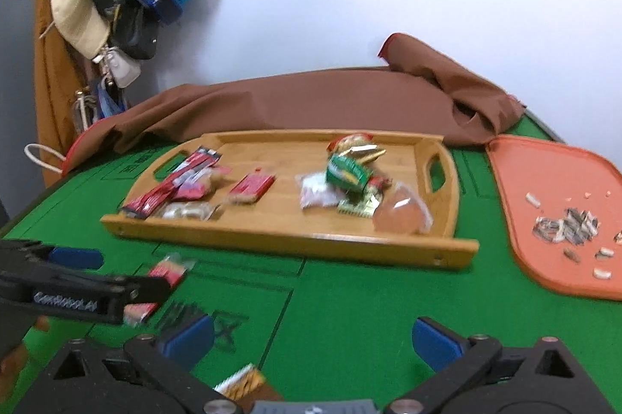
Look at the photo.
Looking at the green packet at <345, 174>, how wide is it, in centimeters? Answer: Looks like 4.0 cm.
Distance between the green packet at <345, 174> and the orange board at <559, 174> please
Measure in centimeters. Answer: Around 33.4 cm.
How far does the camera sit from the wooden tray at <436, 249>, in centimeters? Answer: 23.0 cm or so.
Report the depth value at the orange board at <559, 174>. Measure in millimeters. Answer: I'd say 353 mm.
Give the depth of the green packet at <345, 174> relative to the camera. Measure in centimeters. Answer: Roughly 28.4 cm.
